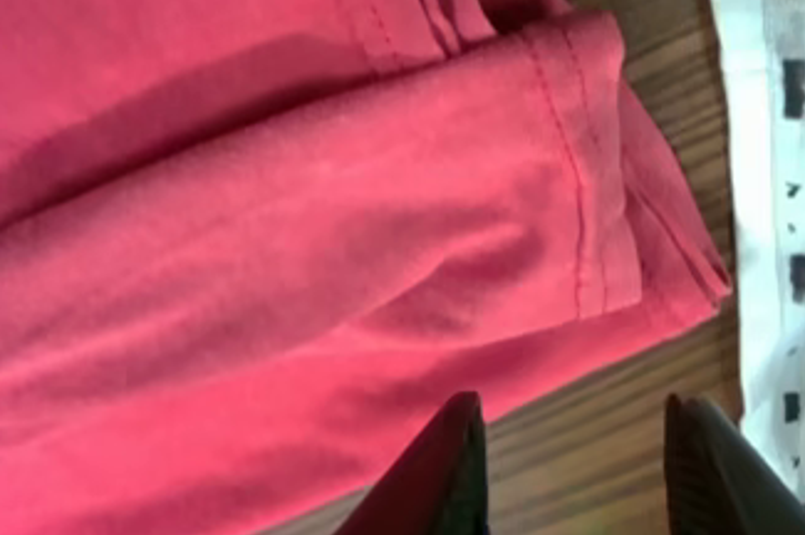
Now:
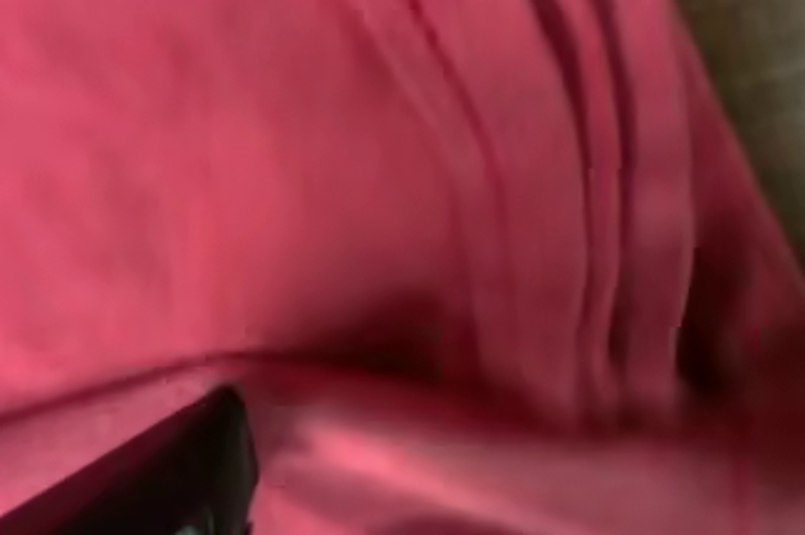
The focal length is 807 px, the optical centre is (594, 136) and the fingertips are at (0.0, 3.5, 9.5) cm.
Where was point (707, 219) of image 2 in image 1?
out of view
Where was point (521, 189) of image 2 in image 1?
out of view
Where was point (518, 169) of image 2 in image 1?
out of view
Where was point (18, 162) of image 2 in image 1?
out of view
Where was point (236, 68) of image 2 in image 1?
out of view
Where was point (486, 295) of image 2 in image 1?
[359, 16]
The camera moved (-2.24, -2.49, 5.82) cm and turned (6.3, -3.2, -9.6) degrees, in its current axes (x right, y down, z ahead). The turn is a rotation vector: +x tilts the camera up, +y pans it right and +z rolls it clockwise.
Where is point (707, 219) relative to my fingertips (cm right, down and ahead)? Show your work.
Same point in image 1: out of view, so can't triangulate
Depth by eye ≈ 9.0 cm
Right of the camera = (x − centre x) × depth / focal length = (707 − 594) × 9.0 / 807 = 1.3 cm
Down from the camera = (y − centre y) × depth / focal length = (219 − 136) × 9.0 / 807 = 0.9 cm
Offset = (right, down, depth) − fingertips = (1.3, 0.9, 9.0) − (0.0, 3.5, 9.5) = (1.3, -2.6, -0.5) cm
Would closing now pinch that exact spot? no
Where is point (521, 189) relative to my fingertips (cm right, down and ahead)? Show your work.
Same point in image 1: out of view, so can't triangulate
Depth by eye ≈ 8.5 cm
Right of the camera = (x − centre x) × depth / focal length = (521 − 594) × 8.5 / 807 = -0.8 cm
Down from the camera = (y − centre y) × depth / focal length = (189 − 136) × 8.5 / 807 = 0.6 cm
Offset = (right, down, depth) − fingertips = (-0.8, 0.6, 8.5) − (0.0, 3.5, 9.5) = (-0.8, -2.9, -1.0) cm
Would closing now pinch that exact spot? no
